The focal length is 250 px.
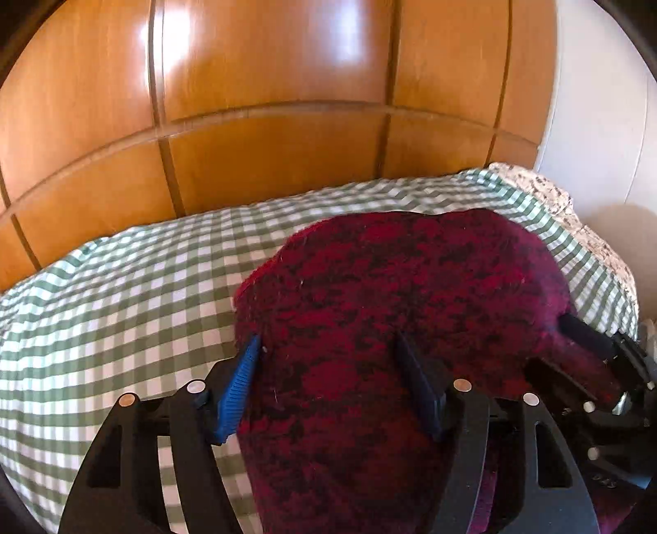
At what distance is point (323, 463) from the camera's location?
0.065m

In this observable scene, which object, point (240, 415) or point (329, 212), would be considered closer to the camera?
point (240, 415)

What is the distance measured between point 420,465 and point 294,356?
66 millimetres

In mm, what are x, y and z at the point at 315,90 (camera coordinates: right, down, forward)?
(-27, -300, 333)

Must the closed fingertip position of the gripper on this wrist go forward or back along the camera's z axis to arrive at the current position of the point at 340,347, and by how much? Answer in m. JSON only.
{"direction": "back", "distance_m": 0.026}

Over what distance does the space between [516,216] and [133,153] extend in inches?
27.65

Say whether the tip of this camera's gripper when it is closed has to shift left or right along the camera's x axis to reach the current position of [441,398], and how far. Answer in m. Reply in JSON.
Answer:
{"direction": "right", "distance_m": 0.033}

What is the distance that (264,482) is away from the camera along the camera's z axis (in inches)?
2.50

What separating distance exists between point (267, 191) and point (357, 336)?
1.256 ft

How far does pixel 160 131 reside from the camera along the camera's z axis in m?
0.272

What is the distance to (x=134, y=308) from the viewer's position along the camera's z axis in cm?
19.5

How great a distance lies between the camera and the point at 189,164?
332 millimetres

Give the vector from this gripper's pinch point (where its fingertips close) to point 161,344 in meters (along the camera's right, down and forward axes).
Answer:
(-0.142, 0.023, 0.041)

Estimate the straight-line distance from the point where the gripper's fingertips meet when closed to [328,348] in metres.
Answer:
0.027

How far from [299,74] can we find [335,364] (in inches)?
16.08

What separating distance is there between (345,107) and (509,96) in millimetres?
505

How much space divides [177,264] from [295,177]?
0.883ft

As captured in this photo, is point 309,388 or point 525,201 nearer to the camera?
point 309,388

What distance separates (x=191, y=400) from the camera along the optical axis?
61 mm

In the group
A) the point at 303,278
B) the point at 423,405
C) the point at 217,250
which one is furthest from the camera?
the point at 217,250

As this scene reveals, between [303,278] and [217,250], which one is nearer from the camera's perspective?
[303,278]

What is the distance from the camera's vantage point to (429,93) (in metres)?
0.395

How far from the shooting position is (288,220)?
0.318m

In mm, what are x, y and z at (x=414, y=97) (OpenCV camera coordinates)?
(163, -352, 394)

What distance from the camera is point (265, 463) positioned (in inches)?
2.70

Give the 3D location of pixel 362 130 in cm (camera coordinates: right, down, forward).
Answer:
(5.7, -26.9, 41.6)

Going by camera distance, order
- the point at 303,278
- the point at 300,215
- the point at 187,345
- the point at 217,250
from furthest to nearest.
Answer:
the point at 300,215 → the point at 217,250 → the point at 187,345 → the point at 303,278
